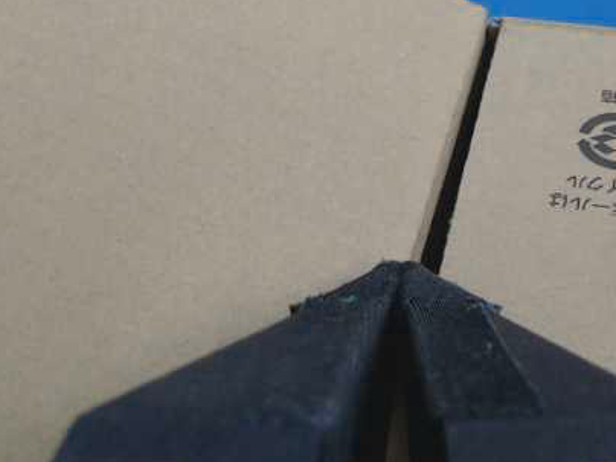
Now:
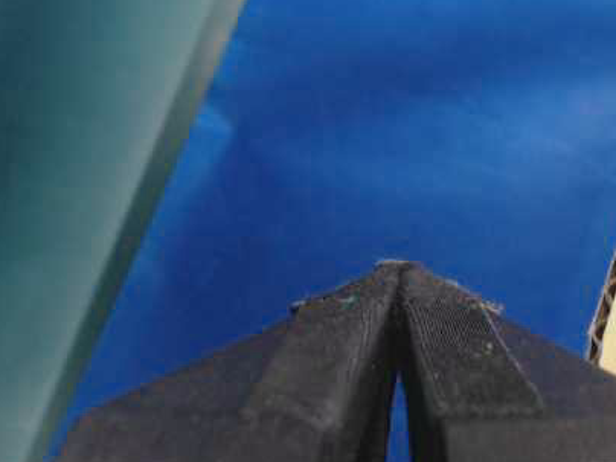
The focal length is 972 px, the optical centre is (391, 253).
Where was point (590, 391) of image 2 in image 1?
on the gripper
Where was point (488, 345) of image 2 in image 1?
on the gripper
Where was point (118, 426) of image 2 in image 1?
on the gripper
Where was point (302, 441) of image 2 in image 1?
on the gripper
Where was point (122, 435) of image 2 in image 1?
on the gripper
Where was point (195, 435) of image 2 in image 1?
on the gripper
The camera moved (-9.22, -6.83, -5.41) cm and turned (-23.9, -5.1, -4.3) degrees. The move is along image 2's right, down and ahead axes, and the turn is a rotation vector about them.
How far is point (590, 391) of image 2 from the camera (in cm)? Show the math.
In image 1: it moves with the camera, so can't triangulate
Depth by eye ≈ 8.7 cm
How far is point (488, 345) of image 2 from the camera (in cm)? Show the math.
In image 1: it moves with the camera, so can't triangulate
Depth by eye ≈ 10.3 cm
